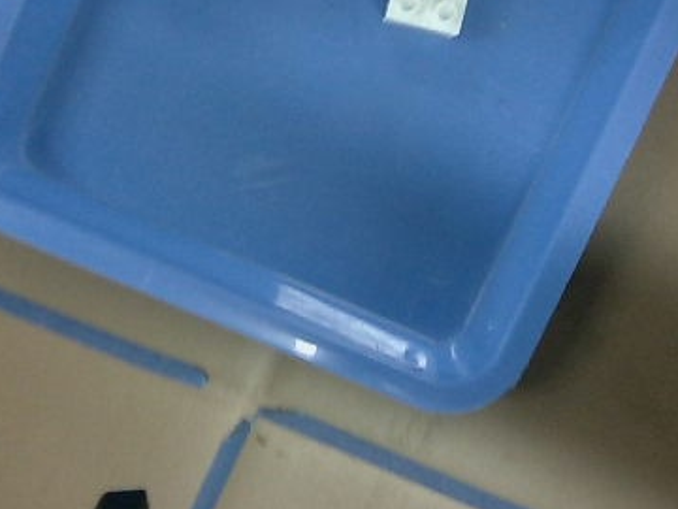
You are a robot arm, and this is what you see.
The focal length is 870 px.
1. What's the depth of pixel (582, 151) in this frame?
Around 371 mm.
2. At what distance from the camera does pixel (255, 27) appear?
Around 381 mm.
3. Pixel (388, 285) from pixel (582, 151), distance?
105 mm or so.
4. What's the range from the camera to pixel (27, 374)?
412 mm or so.
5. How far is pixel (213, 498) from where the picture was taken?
Its depth is about 423 mm.
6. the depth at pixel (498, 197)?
The camera is 395 mm from pixel (498, 197).
